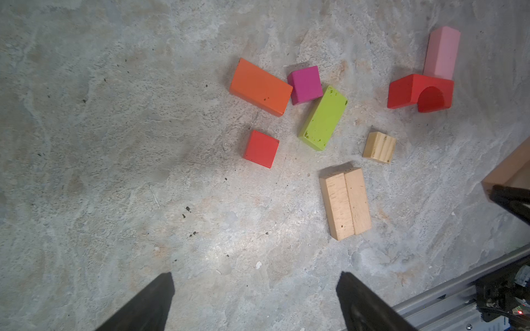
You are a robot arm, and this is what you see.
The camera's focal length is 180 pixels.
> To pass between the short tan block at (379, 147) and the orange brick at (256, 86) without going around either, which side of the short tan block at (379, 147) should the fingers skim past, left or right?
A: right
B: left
B: left
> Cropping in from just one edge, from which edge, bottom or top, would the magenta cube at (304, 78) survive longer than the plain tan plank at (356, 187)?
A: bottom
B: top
A: bottom
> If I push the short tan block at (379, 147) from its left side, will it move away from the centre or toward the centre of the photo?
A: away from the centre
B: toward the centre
A: away from the centre
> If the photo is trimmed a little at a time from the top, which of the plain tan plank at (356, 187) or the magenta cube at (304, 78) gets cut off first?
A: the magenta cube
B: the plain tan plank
A: the magenta cube
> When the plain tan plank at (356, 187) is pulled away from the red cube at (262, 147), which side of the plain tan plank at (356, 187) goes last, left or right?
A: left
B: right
A: left
